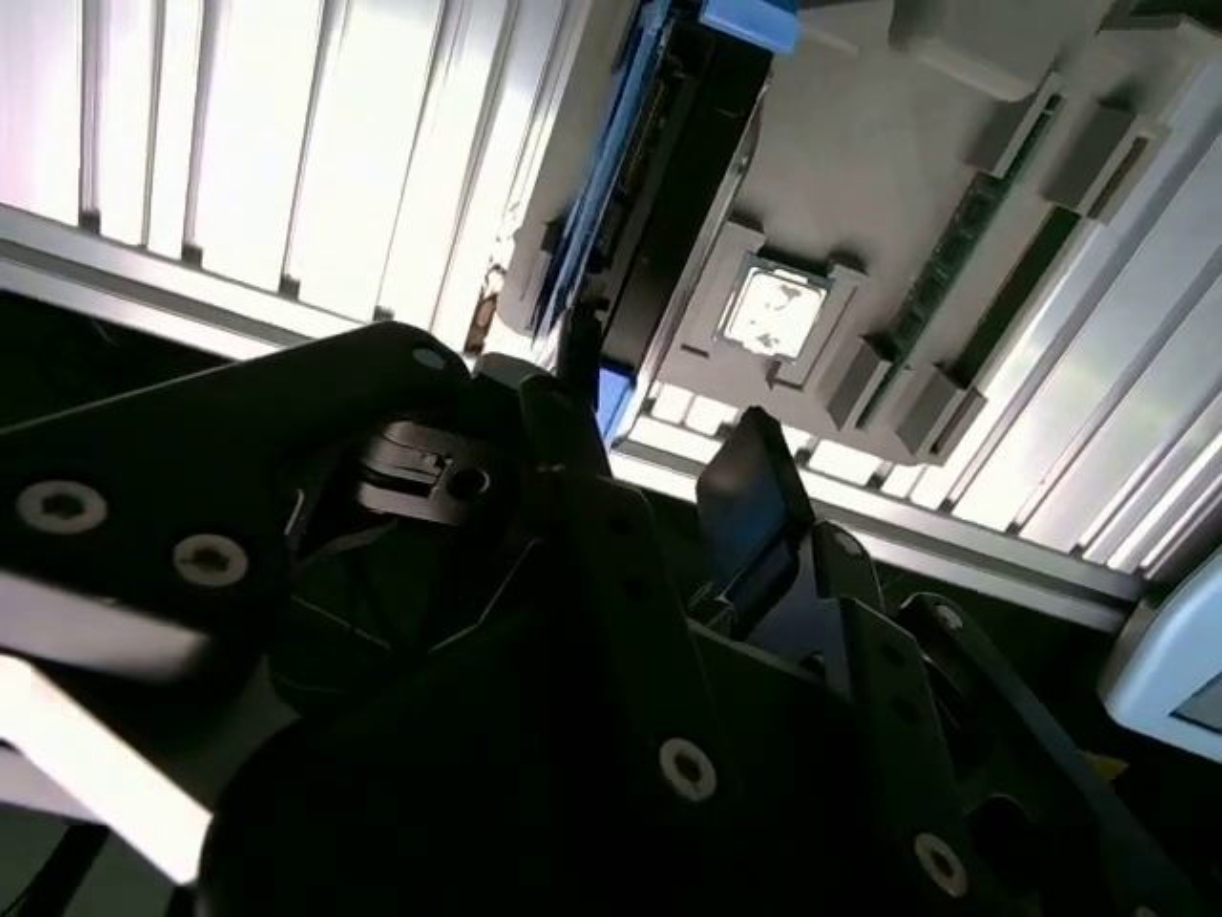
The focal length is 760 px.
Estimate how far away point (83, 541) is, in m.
0.06
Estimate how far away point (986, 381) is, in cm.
31.6
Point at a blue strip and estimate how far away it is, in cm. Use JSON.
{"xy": [783, 29], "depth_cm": 12.3}
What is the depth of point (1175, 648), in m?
0.37
